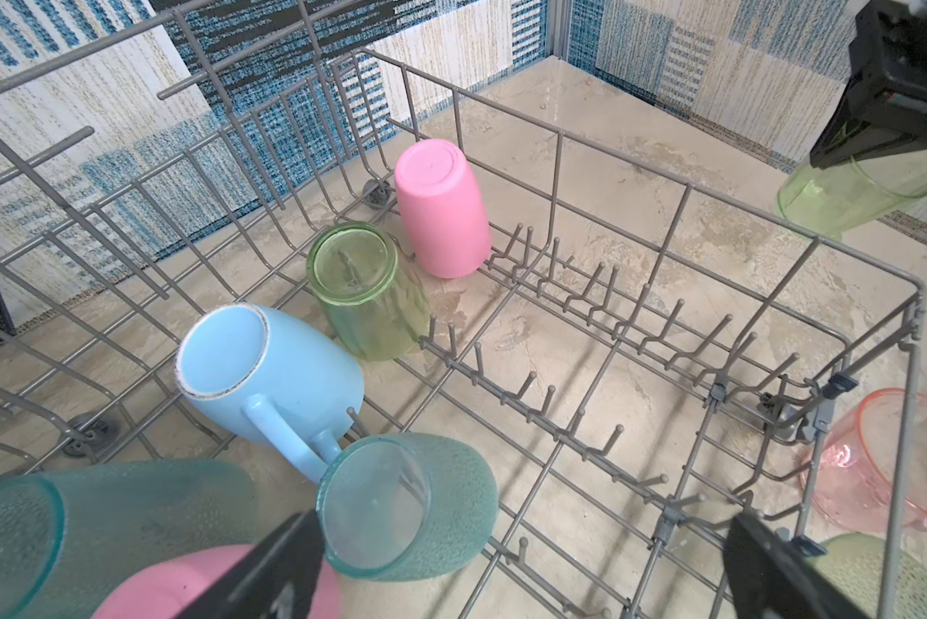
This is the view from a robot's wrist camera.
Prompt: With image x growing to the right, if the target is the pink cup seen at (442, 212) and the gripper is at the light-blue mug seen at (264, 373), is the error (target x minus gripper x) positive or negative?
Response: positive

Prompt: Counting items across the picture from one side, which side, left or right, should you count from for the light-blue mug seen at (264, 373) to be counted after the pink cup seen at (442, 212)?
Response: right

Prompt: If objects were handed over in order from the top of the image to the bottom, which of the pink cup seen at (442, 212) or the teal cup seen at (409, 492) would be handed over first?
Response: the pink cup

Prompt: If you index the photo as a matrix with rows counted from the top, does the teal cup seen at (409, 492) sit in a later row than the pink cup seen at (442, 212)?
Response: yes

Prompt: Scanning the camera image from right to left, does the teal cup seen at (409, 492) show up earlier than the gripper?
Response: no

